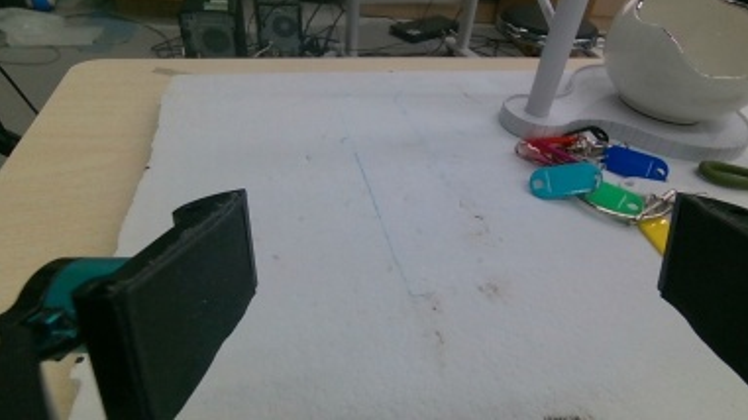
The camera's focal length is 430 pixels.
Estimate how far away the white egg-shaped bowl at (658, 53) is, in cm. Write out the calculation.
Physical size ~ 12.3 cm
Opposite edges: (631, 2), (743, 106)
Apparent size = sqrt((743 - 631)**2 + (106 - 2)**2) = 153 px
Distance = focal length * physical size / apparent size = 430 * 12.3 / 153 = 34.6 cm
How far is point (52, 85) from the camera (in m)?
1.552
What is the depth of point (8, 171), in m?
0.273
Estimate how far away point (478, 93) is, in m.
0.407
